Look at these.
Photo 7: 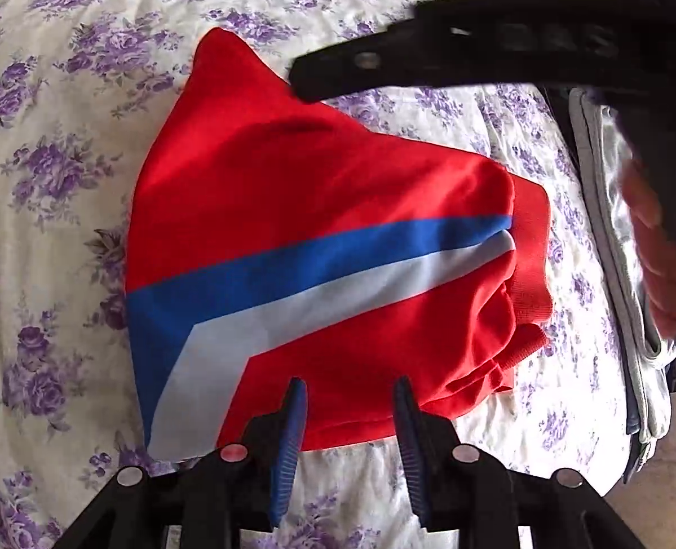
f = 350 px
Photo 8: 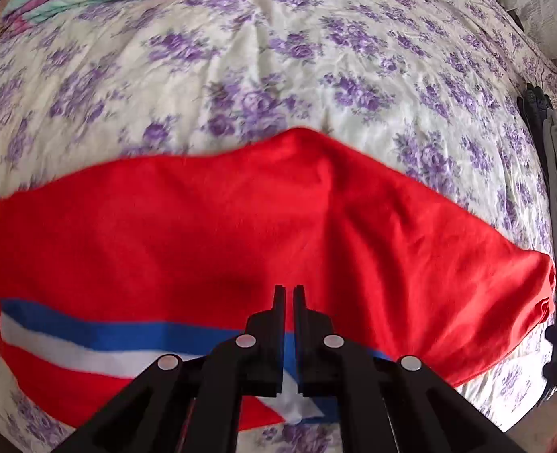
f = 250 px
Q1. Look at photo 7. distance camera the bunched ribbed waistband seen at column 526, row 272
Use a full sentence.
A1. The range from the camera to the bunched ribbed waistband seen at column 526, row 272 is 0.187 m.

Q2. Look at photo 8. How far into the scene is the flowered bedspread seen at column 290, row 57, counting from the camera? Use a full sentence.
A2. The estimated depth of the flowered bedspread seen at column 290, row 57 from the camera is 0.179 m.

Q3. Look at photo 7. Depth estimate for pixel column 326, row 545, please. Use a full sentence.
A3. Pixel column 326, row 545 appears at a camera distance of 0.135 m.

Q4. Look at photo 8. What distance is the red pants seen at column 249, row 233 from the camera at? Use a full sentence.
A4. The camera sees the red pants seen at column 249, row 233 at a depth of 0.137 m.

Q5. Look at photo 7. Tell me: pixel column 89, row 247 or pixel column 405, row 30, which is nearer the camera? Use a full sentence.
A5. Between pixel column 89, row 247 and pixel column 405, row 30, the one that comes first in depth is pixel column 405, row 30.

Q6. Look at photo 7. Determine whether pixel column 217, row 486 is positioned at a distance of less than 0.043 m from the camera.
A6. no

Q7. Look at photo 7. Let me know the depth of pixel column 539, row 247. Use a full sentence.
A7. The camera is separated from pixel column 539, row 247 by 0.191 m.

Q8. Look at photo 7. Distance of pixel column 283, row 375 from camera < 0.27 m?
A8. yes

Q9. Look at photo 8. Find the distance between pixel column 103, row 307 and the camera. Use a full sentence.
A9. Relative to the camera, pixel column 103, row 307 sits at a depth of 0.108 m.

